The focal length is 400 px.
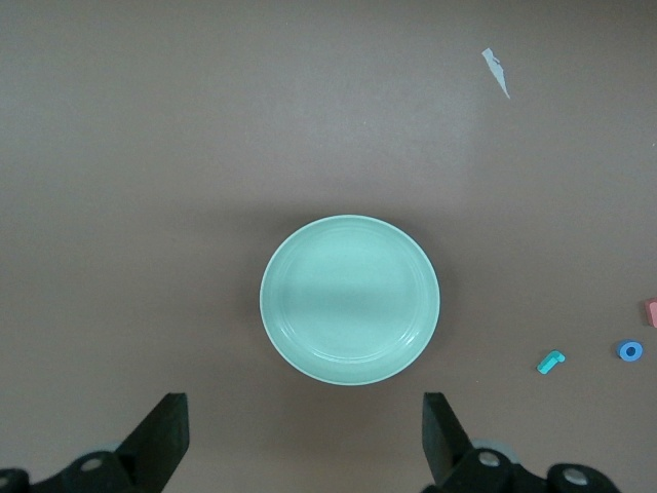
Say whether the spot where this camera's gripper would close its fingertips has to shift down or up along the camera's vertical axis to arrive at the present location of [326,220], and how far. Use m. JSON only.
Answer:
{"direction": "up", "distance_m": 0.094}

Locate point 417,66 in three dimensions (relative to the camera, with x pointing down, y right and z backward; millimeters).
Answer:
(-189, 88, -406)

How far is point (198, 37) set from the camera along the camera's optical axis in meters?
0.409

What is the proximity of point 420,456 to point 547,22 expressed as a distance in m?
0.512

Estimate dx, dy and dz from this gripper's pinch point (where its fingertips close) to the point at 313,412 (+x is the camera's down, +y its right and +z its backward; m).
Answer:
(0.140, -0.012, -0.333)

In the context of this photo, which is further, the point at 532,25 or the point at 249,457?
the point at 249,457

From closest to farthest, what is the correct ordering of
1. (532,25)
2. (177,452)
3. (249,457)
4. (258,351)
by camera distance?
1. (177,452)
2. (532,25)
3. (258,351)
4. (249,457)

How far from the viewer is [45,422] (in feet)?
1.699

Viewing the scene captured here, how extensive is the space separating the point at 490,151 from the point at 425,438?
353 mm

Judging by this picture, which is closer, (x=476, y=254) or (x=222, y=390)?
(x=476, y=254)

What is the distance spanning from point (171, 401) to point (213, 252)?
330mm

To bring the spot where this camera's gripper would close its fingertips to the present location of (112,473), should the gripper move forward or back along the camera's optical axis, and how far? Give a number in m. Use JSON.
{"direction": "back", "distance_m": 0.065}

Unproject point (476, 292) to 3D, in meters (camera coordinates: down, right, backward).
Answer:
(0.047, 0.166, -0.455)

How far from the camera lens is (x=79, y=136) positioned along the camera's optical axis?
43.6 centimetres

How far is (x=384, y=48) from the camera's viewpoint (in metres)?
0.404

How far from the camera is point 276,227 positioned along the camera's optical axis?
1.472 feet

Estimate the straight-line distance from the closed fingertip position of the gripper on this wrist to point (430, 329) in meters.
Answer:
0.303

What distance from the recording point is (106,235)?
0.459m

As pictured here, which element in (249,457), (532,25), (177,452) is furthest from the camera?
(249,457)

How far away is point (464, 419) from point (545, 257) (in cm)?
22.1

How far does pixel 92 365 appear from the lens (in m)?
0.496

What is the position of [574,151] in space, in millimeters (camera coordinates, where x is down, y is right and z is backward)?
(-105, 256, -417)

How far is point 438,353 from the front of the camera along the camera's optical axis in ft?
1.552

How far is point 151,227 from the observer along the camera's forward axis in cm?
45.5

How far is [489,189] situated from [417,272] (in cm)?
11.9

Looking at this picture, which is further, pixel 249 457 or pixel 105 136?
pixel 249 457

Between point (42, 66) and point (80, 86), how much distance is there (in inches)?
1.71
